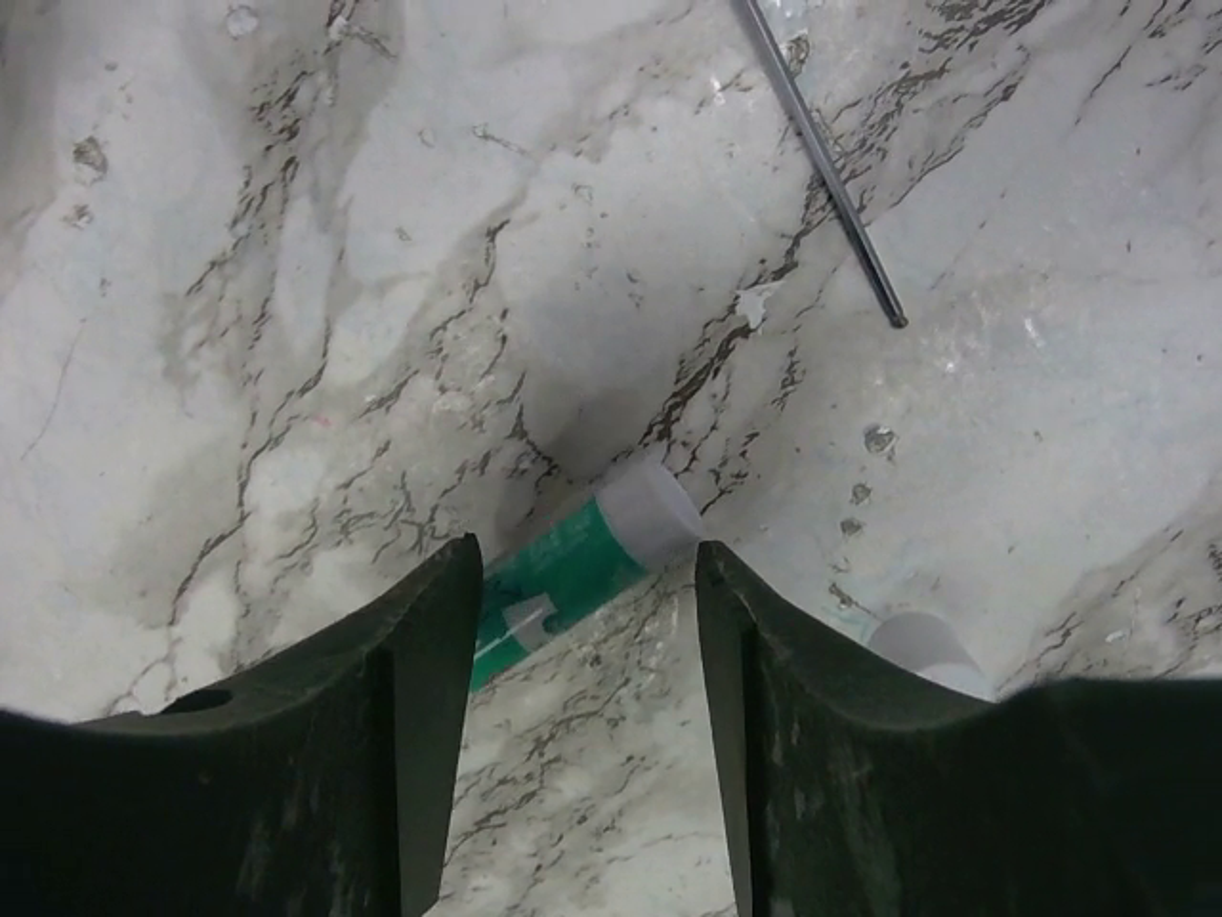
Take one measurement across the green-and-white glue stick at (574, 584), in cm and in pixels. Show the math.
Physical size ≈ 1.8 cm
Edges: (542, 535), (593, 612)
Size in pixels = √((593 - 542)² + (612 - 535)²) = 92 px
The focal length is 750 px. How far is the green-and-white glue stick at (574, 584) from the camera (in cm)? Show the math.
Depth = focal length · physical size / size in pixels = 750 · 1.8 / 92 = 14.7 cm
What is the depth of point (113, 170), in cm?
14.8
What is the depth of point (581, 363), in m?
0.152
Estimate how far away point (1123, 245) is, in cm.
13.8
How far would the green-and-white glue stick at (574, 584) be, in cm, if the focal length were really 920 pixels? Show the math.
Depth = focal length · physical size / size in pixels = 920 · 1.8 / 92 = 18.0 cm
